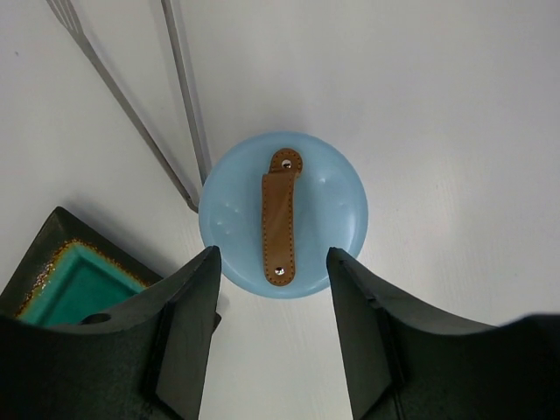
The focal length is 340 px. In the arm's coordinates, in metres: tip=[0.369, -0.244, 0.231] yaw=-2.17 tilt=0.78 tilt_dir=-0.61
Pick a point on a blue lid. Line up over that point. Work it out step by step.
Blue lid: pixel (329, 196)
Where the gripper would land: (277, 239)
Error right in the picture ≈ 0.032 m
Error up in the picture ≈ 0.024 m
Picture right, in the arm's axes = (cos(yaw), sin(yaw)) = (cos(-2.17), sin(-2.17)) = (-0.564, -0.826)
Picture up, in the arm's axes = (-sin(yaw), cos(yaw)) = (0.826, -0.564)
Move = error right * picture right + error up * picture up = 0.032 * (-0.564, -0.826) + 0.024 * (0.826, -0.564) = (0.002, -0.040) m
Goal = tip + move = (0.369, -0.244) + (0.002, -0.040) = (0.371, -0.284) m
Length of the move = sqrt(0.002^2 + (-0.040)^2) = 0.040 m
Lined up before the move (within 0.02 m)? 0.040 >= 0.02, so no
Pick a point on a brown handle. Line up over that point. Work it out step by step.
Brown handle: pixel (286, 165)
Where the gripper would land: (277, 239)
Error right in the picture ≈ 0.005 m
Error up in the picture ≈ 0.042 m
Picture right, in the arm's axes = (cos(yaw), sin(yaw)) = (cos(-2.17), sin(-2.17)) = (-0.564, -0.826)
Picture up, in the arm's axes = (-sin(yaw), cos(yaw)) = (0.826, -0.564)
Move = error right * picture right + error up * picture up = 0.005 * (-0.564, -0.826) + 0.042 * (0.826, -0.564) = (0.032, -0.028) m
Goal = tip + move = (0.369, -0.244) + (0.032, -0.028) = (0.401, -0.272) m
Length of the move = sqrt(0.032^2 + (-0.028)^2) = 0.043 m
Lined up before the move (within 0.02 m)? 0.043 >= 0.02, so no
